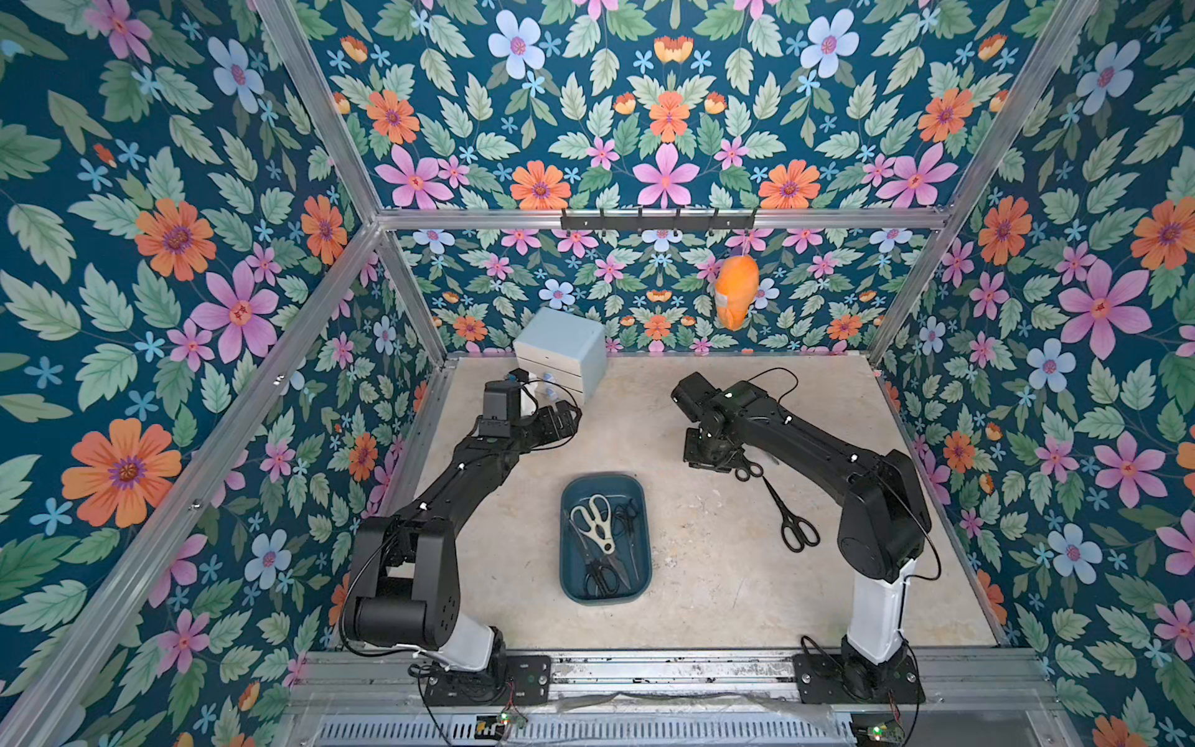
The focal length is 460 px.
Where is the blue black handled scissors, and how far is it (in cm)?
(595, 581), 84.6 cm
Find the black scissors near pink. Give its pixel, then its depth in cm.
(628, 511), 93.4 cm
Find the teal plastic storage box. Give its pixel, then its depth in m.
(573, 488), 0.910 m
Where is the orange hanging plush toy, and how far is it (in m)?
(737, 292), 0.988 m
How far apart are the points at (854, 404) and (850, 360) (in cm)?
16.3
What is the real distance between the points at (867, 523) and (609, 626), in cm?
51.3
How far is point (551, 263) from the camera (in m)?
1.06
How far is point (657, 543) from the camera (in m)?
0.91
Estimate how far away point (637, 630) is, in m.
0.81
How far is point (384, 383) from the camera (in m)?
1.04
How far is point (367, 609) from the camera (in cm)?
44.9
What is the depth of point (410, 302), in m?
1.10
